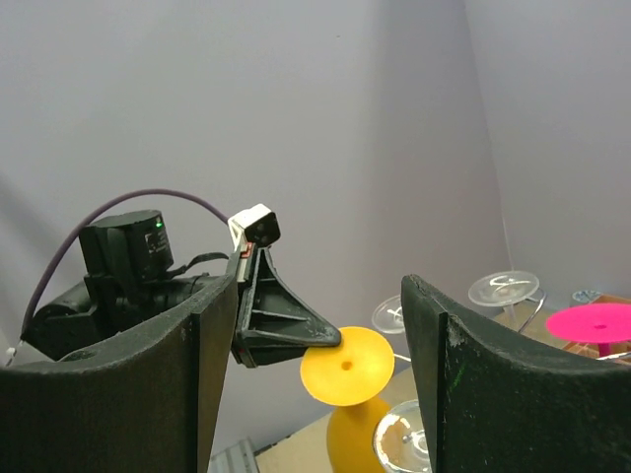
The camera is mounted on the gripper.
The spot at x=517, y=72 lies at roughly 749 mm from the camera.
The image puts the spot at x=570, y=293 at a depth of 841 mm.
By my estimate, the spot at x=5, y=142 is 595 mm from the camera.
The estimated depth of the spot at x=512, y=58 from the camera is 746 mm.
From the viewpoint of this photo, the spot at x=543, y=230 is 842 mm away.
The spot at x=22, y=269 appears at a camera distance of 636 mm.
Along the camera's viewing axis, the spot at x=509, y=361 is 67 mm out.
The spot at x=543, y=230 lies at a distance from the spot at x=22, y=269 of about 1009 mm.
